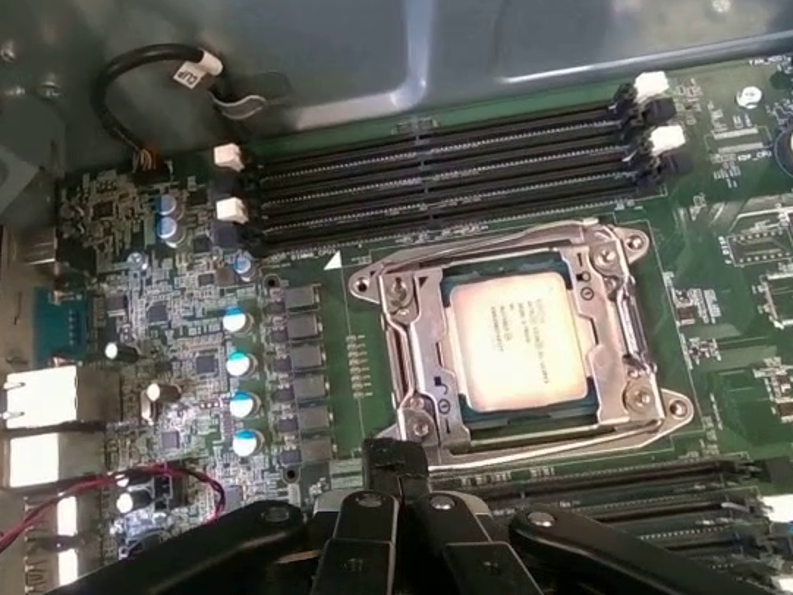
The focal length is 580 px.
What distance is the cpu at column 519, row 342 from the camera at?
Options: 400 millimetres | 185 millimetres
185 millimetres
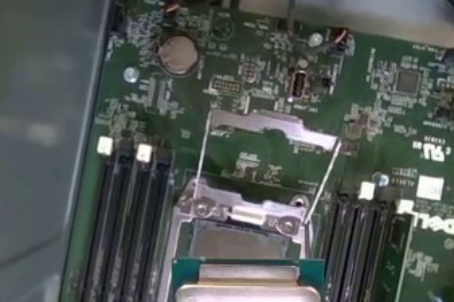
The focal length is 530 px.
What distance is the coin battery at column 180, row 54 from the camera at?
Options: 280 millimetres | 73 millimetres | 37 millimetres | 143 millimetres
280 millimetres
